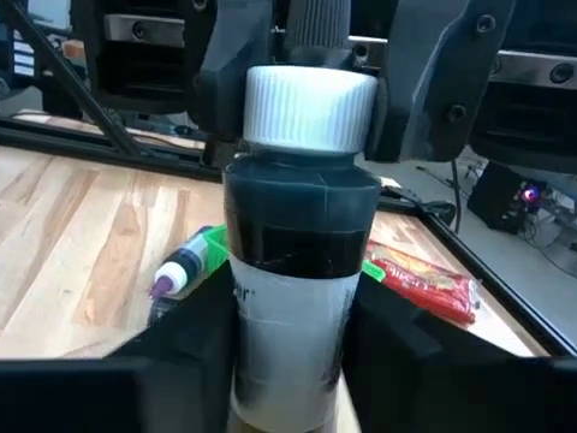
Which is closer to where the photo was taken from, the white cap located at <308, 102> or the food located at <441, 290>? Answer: The white cap
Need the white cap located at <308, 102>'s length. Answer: 0.9 inches
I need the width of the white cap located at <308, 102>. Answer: 0.6 inches
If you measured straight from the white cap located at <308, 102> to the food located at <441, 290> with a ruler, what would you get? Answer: 17.9 inches
